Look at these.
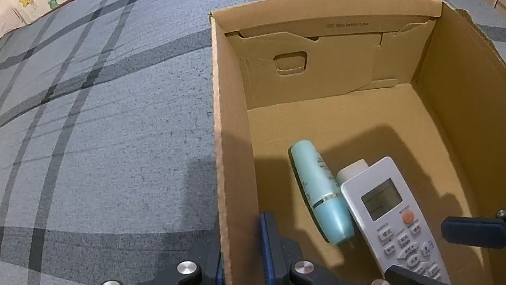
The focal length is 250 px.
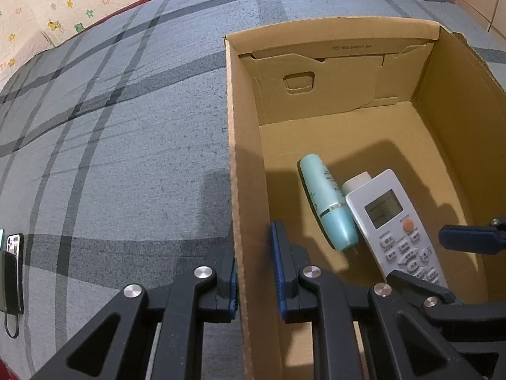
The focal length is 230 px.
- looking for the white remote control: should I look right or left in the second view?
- Right
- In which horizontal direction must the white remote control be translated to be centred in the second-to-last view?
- Left
